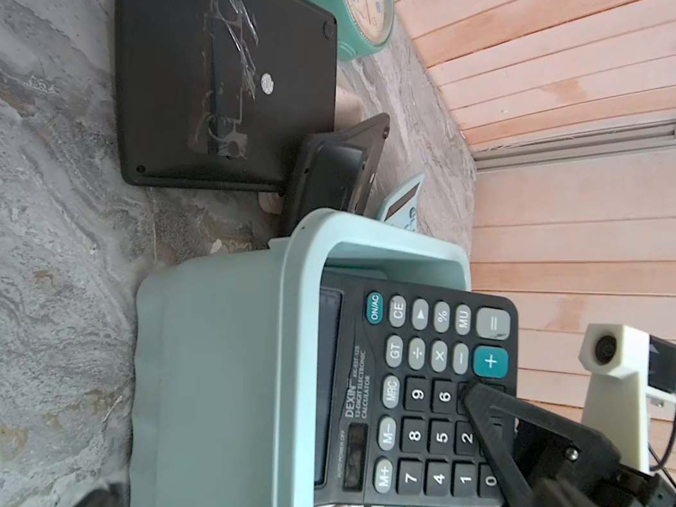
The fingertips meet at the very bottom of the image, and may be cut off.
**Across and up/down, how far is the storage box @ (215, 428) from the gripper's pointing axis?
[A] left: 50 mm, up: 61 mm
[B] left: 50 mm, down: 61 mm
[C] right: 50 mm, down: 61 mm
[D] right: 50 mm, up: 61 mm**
[B] left: 50 mm, down: 61 mm

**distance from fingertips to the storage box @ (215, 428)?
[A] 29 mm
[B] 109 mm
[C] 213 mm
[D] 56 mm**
[B] 109 mm

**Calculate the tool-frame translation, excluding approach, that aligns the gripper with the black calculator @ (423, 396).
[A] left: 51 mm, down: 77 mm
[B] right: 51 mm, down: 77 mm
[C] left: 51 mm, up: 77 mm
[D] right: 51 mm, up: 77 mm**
[B] right: 51 mm, down: 77 mm

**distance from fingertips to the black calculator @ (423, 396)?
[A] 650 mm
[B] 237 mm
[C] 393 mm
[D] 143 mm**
[D] 143 mm

